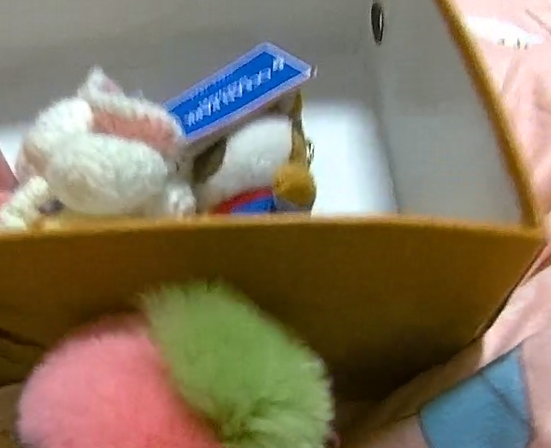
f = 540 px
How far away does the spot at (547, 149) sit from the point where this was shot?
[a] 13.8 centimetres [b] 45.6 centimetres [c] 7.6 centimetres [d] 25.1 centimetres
[d] 25.1 centimetres
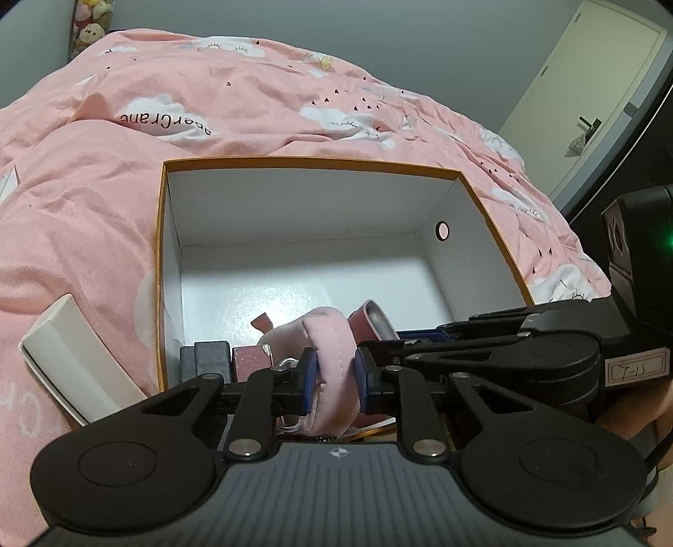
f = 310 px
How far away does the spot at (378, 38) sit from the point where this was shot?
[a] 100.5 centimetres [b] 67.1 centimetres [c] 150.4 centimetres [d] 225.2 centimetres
[c] 150.4 centimetres
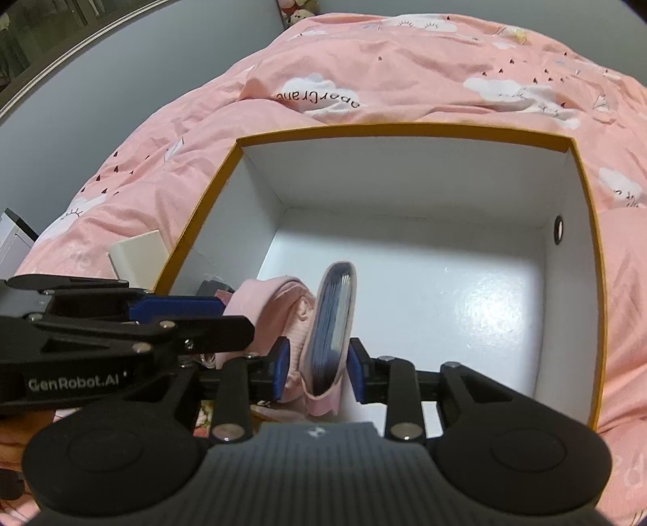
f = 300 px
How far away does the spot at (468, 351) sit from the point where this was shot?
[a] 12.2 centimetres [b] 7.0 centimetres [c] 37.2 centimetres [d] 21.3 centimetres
[d] 21.3 centimetres
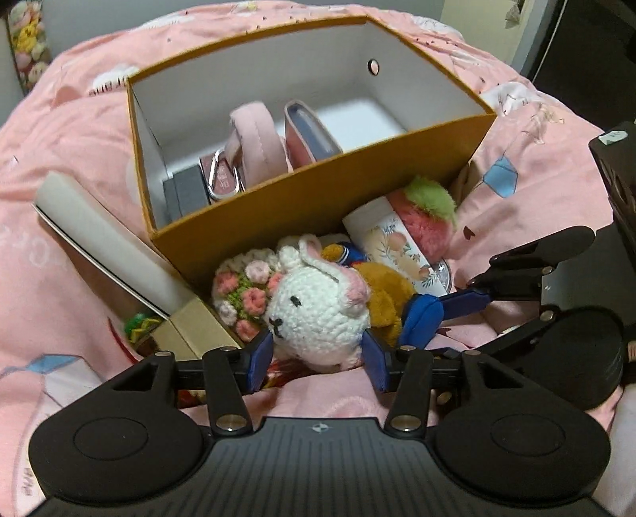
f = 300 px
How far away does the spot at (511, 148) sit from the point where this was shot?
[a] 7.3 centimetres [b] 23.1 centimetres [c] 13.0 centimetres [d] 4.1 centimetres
[b] 23.1 centimetres
